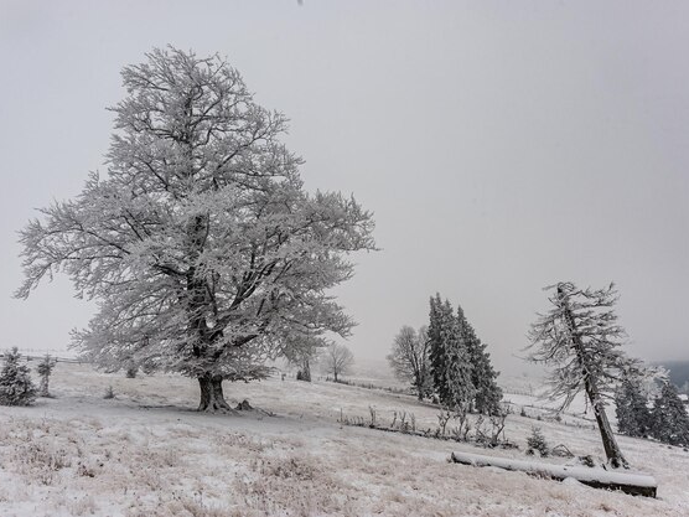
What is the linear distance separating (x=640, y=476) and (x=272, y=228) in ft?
46.0

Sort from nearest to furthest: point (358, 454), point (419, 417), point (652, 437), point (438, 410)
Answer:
point (358, 454), point (419, 417), point (438, 410), point (652, 437)

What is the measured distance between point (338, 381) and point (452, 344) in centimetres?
2556

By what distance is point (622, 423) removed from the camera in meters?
61.9

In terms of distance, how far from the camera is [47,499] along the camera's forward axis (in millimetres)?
6047

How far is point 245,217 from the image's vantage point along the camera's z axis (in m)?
16.1

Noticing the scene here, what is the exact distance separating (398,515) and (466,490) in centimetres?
287

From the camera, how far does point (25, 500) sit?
592cm

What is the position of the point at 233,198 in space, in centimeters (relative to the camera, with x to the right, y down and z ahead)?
(-366, -196, 1348)

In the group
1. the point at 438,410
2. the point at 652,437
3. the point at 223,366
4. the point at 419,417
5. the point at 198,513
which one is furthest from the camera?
the point at 652,437

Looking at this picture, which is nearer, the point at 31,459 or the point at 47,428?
the point at 31,459

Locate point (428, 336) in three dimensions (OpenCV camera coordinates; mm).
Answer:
(10658, 9981, 52706)

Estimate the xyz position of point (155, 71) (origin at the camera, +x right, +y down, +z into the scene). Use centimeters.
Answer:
(-721, -713, 1553)

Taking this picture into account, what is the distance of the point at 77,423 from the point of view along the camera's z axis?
1064 centimetres

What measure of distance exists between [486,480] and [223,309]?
10.2 m

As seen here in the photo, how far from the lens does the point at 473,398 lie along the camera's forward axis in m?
46.2

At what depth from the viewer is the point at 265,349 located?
15.4 m

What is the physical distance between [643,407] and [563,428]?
22933 millimetres

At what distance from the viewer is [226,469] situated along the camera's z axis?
28.4ft

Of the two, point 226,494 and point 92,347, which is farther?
point 92,347

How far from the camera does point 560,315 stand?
68.7 feet

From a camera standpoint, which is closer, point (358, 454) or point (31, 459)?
point (31, 459)

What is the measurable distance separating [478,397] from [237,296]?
39.9 m
